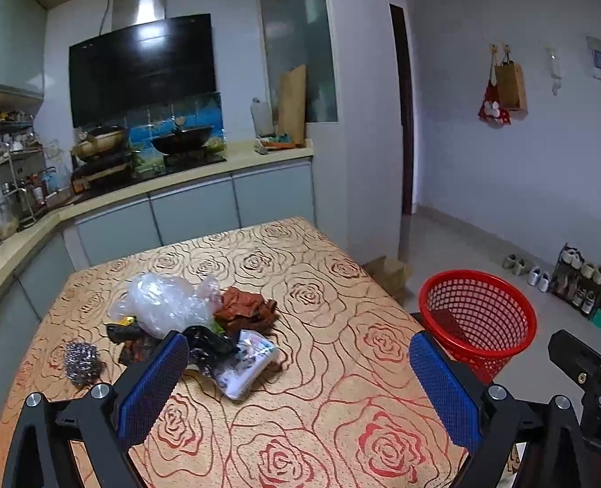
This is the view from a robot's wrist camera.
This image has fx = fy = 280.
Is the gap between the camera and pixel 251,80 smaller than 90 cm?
No.

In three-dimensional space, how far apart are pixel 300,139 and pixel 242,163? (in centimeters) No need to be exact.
31 cm.

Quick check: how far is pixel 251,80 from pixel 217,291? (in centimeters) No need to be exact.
160 cm.

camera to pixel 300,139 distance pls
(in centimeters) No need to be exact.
123 cm.

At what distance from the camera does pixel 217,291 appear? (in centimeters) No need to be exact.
31 cm.

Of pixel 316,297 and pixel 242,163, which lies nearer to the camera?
Pixel 316,297.

